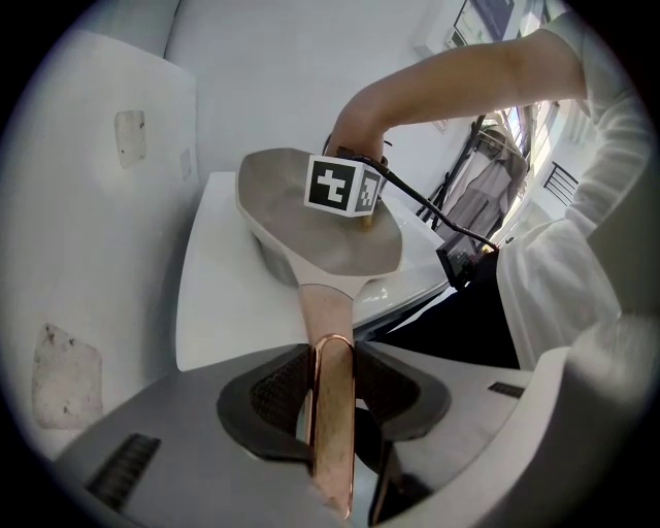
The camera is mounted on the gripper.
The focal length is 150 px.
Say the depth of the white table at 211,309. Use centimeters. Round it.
12 cm
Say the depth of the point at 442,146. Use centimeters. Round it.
51 cm
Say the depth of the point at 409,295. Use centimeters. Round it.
25 cm
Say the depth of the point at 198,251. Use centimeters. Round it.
15 cm
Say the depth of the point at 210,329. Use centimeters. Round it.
11 cm
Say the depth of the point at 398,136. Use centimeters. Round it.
44 cm
